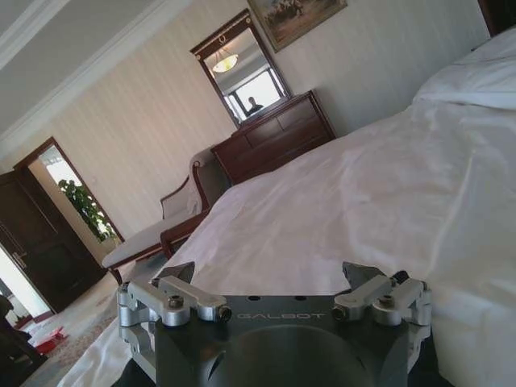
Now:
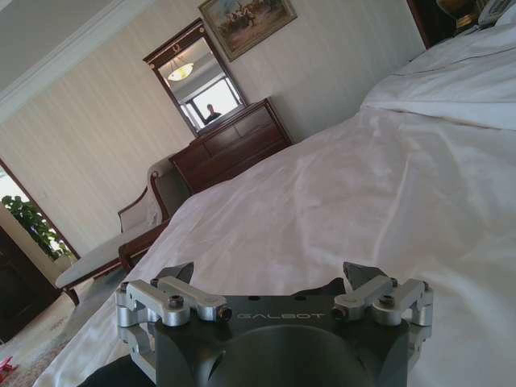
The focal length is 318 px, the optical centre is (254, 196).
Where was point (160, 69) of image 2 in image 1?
[205, 60]
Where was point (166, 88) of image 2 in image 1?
[211, 79]
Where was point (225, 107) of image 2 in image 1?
[265, 101]
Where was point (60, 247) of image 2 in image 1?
[106, 230]
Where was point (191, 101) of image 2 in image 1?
[234, 92]
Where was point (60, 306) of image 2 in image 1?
[105, 285]
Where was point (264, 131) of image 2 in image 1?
[306, 123]
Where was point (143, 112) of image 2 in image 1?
[187, 103]
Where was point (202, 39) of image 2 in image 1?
[248, 29]
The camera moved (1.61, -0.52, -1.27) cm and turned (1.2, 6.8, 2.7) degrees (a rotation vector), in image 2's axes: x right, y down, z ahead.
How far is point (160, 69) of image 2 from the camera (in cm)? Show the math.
Match in image 1: (205, 60)
Lens distortion: small
Without the rotation = (205, 60) rotated by (-1.2, -6.8, -2.7) degrees = (160, 68)
Parallax in y = 68 - 69 = -1 px, too small to triangulate
Estimated depth ~ 337.3 cm
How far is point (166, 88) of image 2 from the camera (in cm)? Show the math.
Match in image 1: (211, 79)
Lens distortion: small
Without the rotation = (211, 79) rotated by (-1.2, -6.8, -2.7) degrees = (167, 87)
Parallax in x = 167 - 166 = 1 px, too small to triangulate
Estimated depth ~ 340.4 cm
